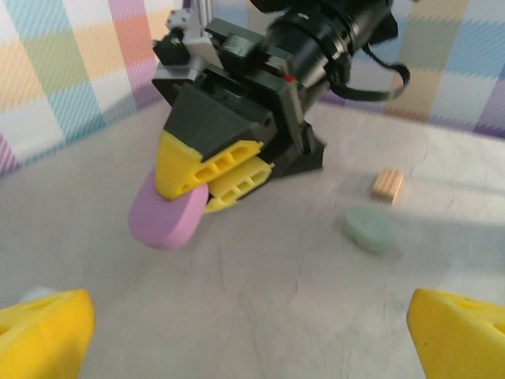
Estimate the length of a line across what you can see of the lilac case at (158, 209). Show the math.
Real size ~ 4.4 cm
Edges: (133, 202), (199, 221)
Apparent size = sqrt((199 - 133)**2 + (221 - 202)**2) = 69 px
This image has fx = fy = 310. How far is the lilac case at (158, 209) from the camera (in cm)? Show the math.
Distance = focal length * real size / apparent size = 310 * 4.4 / 69 = 19.8 cm
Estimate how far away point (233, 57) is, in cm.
16.9
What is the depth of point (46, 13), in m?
0.492
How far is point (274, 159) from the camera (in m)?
0.204
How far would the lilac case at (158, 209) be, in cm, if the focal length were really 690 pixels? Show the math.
Distance = focal length * real size / apparent size = 690 * 4.4 / 69 = 44.0 cm
